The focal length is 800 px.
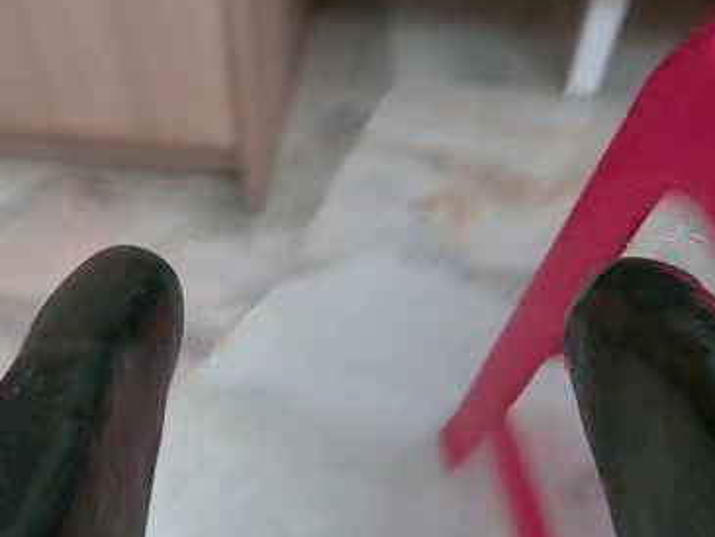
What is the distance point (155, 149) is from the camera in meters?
0.826

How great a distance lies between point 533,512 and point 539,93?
62.6cm

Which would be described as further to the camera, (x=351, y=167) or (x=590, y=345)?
(x=351, y=167)

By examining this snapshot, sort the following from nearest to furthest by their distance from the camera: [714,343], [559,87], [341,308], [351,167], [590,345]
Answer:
[714,343], [590,345], [341,308], [351,167], [559,87]

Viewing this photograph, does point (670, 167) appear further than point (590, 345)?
Yes

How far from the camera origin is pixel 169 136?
2.602 feet

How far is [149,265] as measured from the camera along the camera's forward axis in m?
0.098

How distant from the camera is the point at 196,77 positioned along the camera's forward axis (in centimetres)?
73.5

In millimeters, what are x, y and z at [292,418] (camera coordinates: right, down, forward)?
(-58, 134, 708)

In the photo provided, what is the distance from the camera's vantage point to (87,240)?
82.3cm

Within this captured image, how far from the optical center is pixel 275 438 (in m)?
0.694

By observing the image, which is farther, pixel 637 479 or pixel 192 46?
pixel 192 46

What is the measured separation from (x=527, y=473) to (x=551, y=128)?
1.771ft

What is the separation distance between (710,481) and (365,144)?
883 millimetres

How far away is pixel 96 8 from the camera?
686 mm

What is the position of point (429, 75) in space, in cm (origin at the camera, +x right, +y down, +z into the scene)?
(9.2, -24.7, 102.4)

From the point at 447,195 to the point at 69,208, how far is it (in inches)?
16.32

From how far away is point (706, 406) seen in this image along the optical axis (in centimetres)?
7.2

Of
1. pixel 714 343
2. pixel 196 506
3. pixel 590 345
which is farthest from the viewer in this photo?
pixel 196 506

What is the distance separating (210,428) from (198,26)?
0.354 metres

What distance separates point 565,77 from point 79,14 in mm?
619

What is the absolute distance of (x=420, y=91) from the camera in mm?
1003

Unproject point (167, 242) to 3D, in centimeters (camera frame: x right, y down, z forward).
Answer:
(-20.0, -2.8, 82.9)
